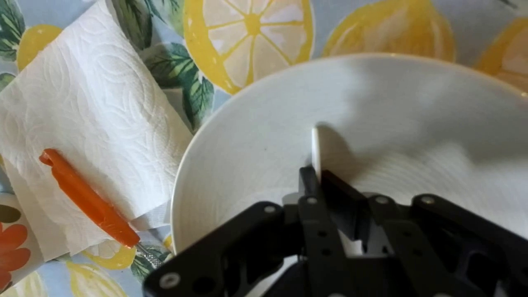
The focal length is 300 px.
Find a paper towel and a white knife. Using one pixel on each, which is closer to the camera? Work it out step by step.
Paper towel: at (94, 107), depth: about 21.2 cm
White knife: at (315, 150), depth: about 16.5 cm
Comparison: 16.5 < 21.2
Answer: white knife
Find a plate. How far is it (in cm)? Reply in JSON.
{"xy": [239, 132], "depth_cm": 16.8}
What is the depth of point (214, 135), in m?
0.165
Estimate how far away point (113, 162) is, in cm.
22.5
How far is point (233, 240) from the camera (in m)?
0.103
